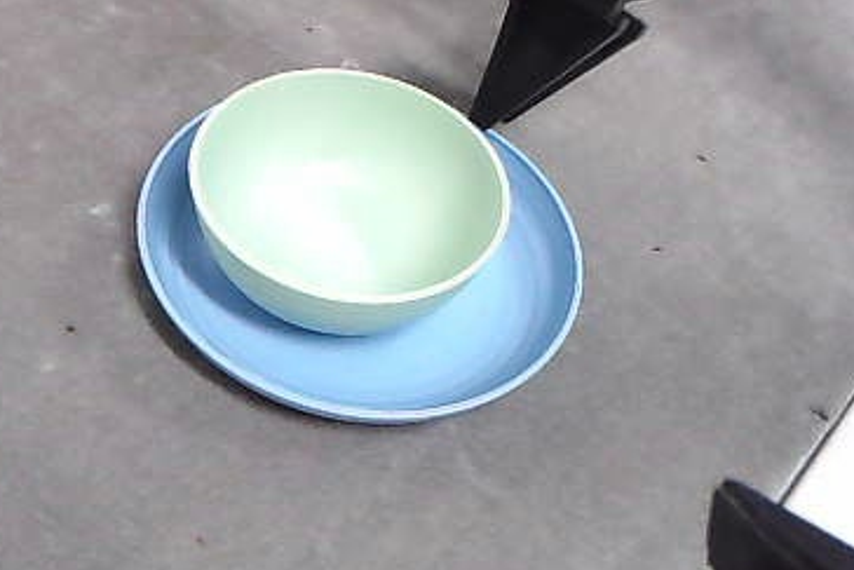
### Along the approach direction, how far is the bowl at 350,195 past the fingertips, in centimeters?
Approximately 39 cm.

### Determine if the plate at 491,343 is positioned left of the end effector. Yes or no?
No.

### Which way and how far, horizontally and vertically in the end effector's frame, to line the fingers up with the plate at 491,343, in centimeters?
7 cm to the right; 12 cm down.

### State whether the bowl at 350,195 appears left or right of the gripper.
Right.

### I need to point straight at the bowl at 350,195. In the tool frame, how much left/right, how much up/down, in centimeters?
1 cm to the right; 8 cm down.

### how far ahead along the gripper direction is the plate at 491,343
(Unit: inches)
Approximately 12 in.

